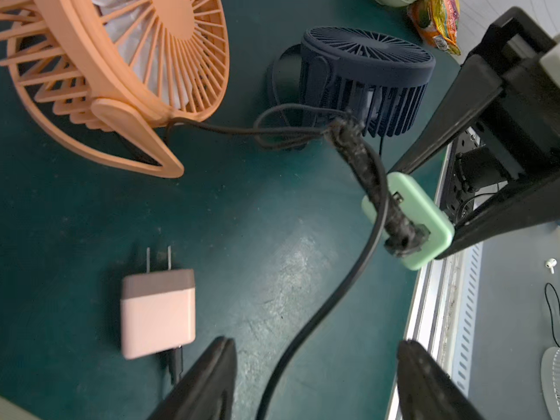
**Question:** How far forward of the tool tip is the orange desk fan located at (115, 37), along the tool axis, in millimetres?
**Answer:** 87 millimetres

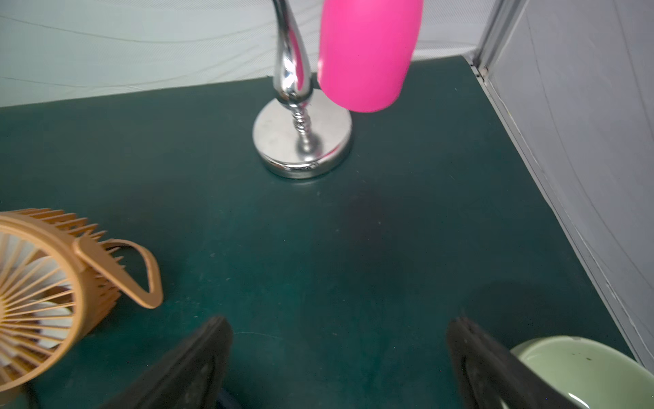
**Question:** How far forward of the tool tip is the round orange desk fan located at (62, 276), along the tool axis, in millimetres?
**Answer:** 86 millimetres

